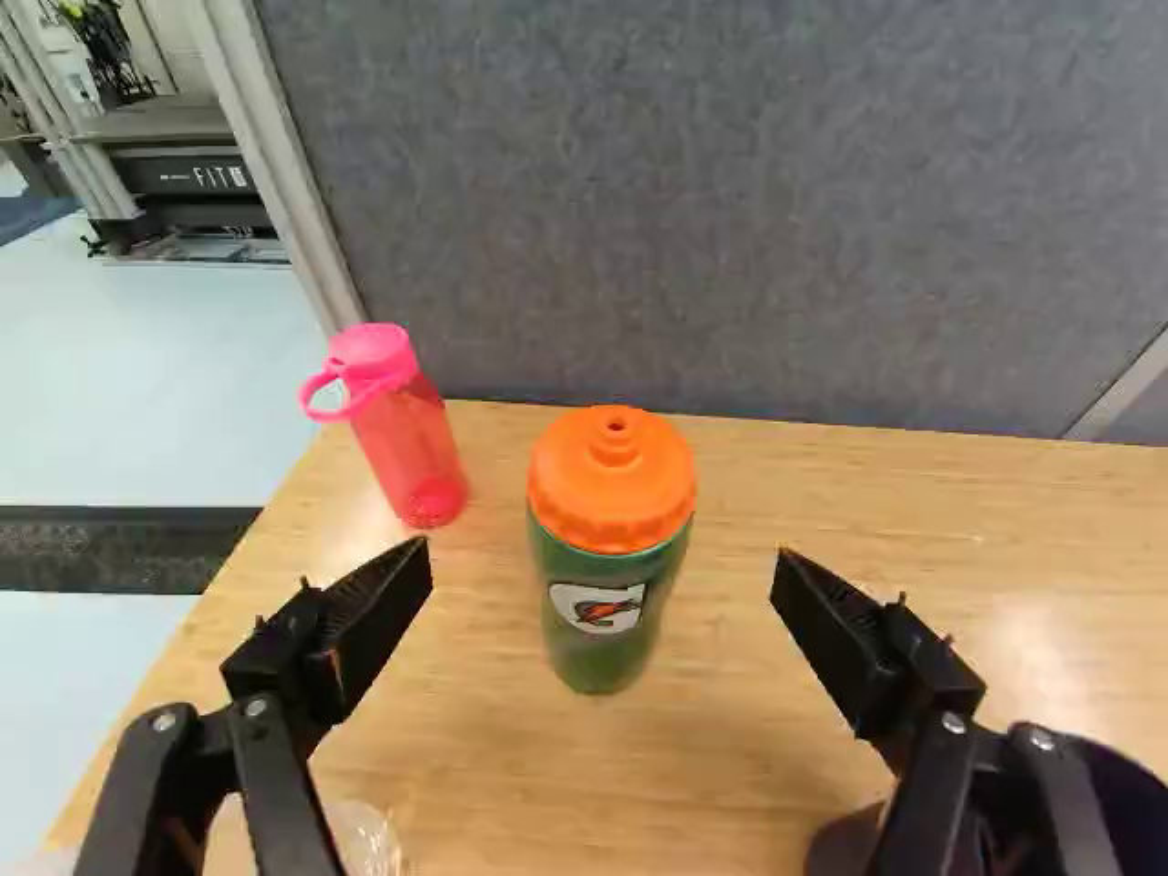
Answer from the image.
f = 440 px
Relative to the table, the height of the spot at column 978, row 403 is two centimetres.
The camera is thirty-three centimetres above the table.
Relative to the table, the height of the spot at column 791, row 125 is twenty-seven centimetres.
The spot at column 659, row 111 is twenty-seven centimetres above the table.
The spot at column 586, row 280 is fourteen centimetres above the table.
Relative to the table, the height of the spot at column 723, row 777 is zero centimetres.
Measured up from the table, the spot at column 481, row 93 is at twenty-eight centimetres.
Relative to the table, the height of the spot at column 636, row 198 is twenty-one centimetres.
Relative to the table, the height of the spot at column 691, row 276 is fifteen centimetres.
